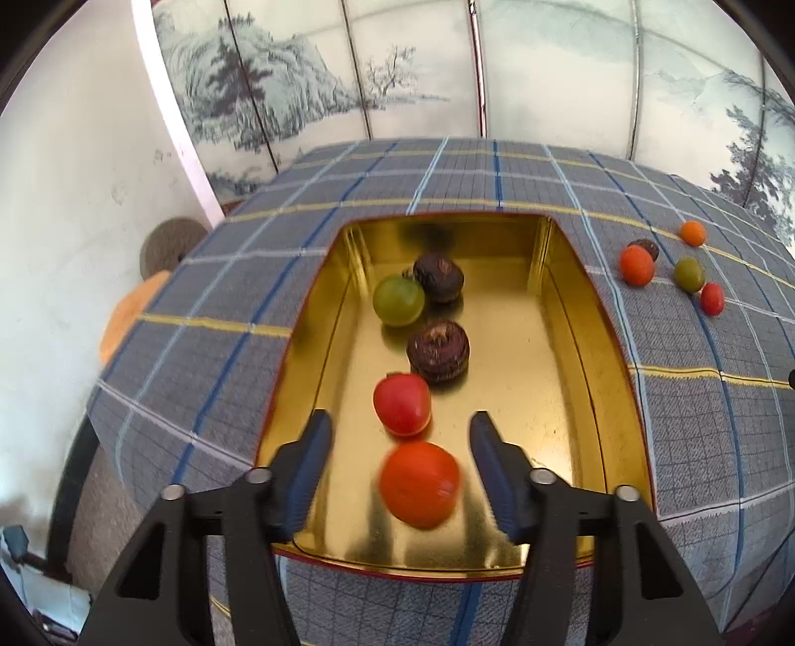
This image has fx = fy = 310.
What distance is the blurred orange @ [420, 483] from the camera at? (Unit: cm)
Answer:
12.1 cm, roughly.
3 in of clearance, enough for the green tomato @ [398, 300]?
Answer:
Yep
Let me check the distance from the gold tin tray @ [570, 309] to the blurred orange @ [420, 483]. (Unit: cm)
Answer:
That's roughly 15.5 cm.
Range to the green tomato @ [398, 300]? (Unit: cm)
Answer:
I'd estimate 19.9 cm.
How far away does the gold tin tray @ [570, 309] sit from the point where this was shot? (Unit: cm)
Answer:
Roughly 19.0 cm.
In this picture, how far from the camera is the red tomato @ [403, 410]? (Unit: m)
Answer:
The red tomato @ [403, 410] sits about 0.152 m away.
